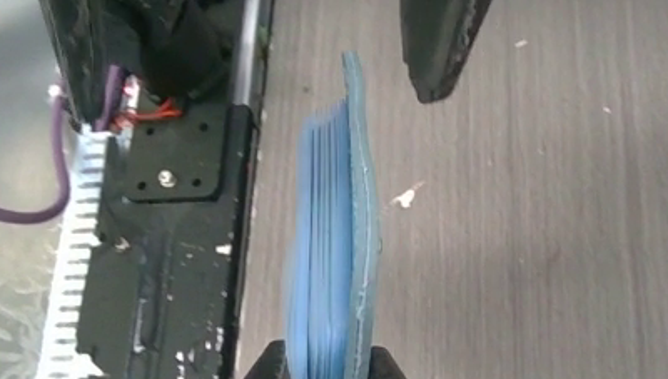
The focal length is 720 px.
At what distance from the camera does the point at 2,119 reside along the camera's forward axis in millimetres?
552

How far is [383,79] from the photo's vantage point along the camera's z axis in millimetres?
476

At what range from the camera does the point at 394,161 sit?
451 millimetres

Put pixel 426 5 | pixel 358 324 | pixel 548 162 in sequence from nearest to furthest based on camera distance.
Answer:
pixel 358 324, pixel 426 5, pixel 548 162

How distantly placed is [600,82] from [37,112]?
1.289 ft

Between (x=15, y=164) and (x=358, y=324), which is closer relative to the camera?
(x=358, y=324)

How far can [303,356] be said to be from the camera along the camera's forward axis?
0.362 ft

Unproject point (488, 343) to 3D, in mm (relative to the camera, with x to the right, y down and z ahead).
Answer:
(85, 85, 391)

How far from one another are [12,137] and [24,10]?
0.114m

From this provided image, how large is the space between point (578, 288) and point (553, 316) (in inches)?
0.82

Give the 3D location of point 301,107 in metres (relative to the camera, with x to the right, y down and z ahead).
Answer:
(-0.021, -0.053, 0.485)

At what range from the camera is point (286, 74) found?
1.636ft

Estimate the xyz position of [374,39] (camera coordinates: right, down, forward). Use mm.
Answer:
(27, -98, 491)

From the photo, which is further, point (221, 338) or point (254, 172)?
point (254, 172)

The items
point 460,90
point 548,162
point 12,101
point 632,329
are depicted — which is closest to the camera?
point 632,329

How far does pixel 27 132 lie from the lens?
21.27 inches

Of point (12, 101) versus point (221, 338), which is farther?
point (12, 101)

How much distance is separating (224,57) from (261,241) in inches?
5.15

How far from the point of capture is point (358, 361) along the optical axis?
0.347 feet

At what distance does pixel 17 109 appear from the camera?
1.811ft

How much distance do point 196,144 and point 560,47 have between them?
23.8 centimetres

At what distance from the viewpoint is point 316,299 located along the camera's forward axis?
0.372 ft

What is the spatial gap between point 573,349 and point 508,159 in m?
0.118
